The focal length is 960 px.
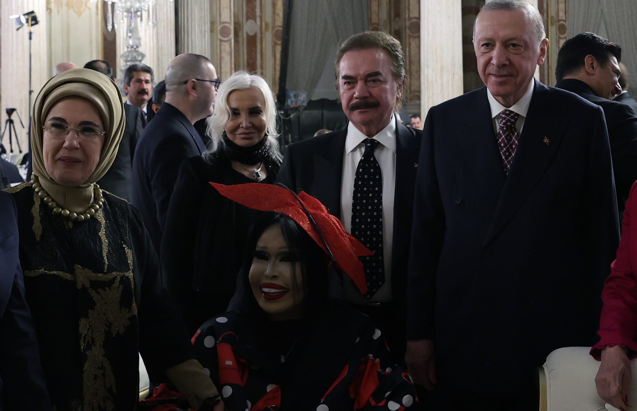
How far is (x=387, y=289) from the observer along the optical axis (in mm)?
3009

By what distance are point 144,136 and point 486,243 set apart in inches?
79.6

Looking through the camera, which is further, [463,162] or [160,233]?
[160,233]

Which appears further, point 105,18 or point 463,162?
point 105,18

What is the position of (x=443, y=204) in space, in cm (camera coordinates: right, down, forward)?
(37, 0, 280)

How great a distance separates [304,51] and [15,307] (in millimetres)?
12931

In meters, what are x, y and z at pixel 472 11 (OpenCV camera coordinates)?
(2.30, -2.88, 14.17)

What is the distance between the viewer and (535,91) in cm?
274

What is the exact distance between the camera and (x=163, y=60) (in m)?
12.2

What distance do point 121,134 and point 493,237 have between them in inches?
40.5

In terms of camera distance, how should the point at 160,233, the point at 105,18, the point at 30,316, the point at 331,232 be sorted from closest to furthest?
1. the point at 30,316
2. the point at 331,232
3. the point at 160,233
4. the point at 105,18

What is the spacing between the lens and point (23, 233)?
90.6 inches

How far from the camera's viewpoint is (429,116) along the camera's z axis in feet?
9.49

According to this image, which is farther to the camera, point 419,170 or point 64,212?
point 419,170

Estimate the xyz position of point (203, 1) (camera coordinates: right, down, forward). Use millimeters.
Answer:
(-1606, -2872, 13633)

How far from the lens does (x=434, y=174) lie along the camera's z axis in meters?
2.82

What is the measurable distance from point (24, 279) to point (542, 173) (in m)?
1.37

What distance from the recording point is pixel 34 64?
10749mm

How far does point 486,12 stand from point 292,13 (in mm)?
11546

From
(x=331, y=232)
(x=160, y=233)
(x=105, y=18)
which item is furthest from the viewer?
(x=105, y=18)

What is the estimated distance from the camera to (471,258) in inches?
106

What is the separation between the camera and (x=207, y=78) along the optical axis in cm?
445

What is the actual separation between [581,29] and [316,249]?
39.4 feet
